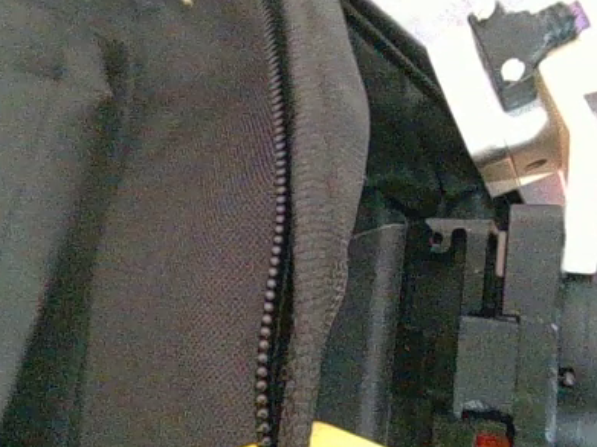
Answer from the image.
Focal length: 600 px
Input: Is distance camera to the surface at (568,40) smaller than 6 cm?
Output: no
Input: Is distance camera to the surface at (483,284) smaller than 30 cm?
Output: yes
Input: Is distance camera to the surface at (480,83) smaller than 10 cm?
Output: no
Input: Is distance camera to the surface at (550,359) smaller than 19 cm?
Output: yes
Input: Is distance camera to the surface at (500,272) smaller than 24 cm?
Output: yes
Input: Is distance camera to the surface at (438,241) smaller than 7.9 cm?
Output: no
